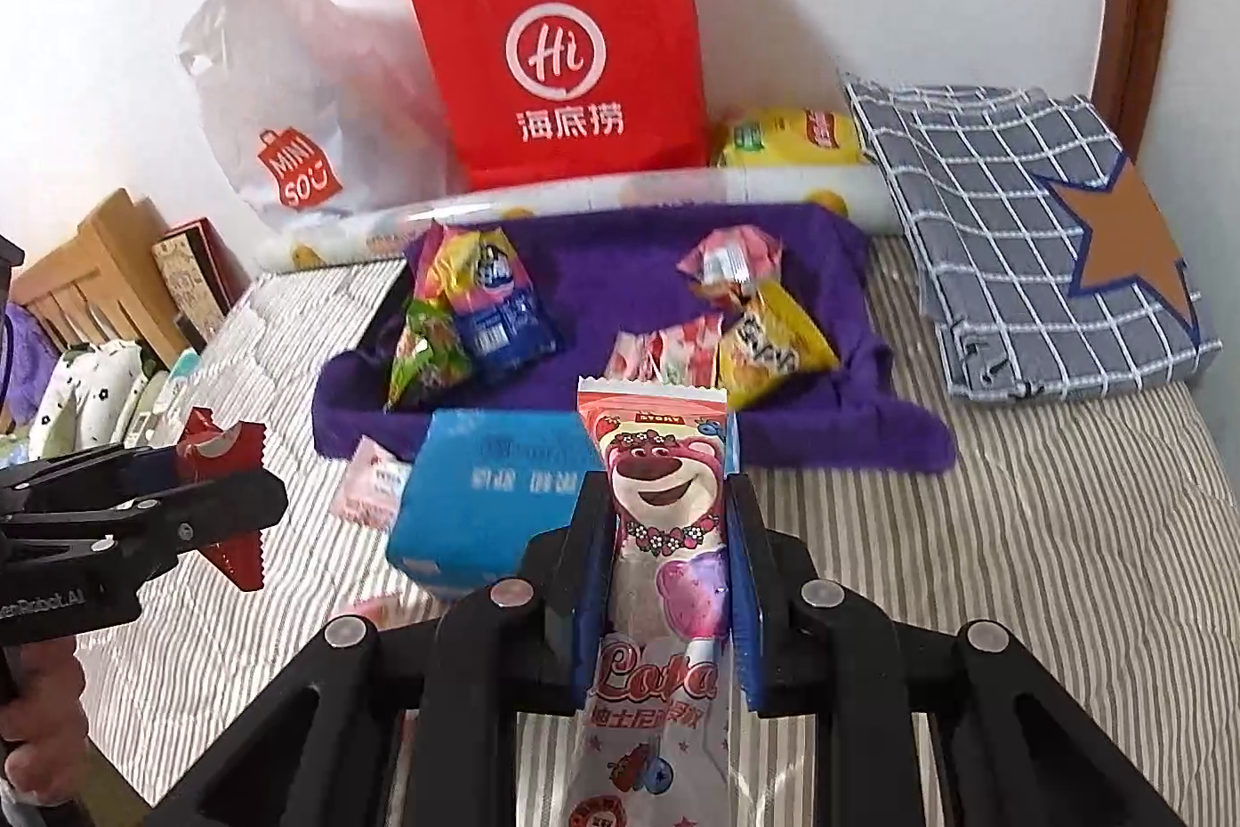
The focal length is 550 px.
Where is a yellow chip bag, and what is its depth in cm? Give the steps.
Position in the image: (777, 341)
Edge pixels: (718, 361), (811, 320)
Span in the image = sqrt((811 - 718)^2 + (361 - 320)^2) = 102 px
Real span ≈ 5.6 cm
Depth = focal length * real span / span in the image = 550 * 5.6 / 102 = 30.2 cm
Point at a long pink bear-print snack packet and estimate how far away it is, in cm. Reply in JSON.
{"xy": [648, 710], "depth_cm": 8.5}
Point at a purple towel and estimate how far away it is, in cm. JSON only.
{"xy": [603, 272], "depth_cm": 41.3}
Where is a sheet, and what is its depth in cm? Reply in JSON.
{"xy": [1088, 525], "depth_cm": 22.7}
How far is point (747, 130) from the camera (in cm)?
46.8
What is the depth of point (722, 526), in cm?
10.4
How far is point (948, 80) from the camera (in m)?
0.466
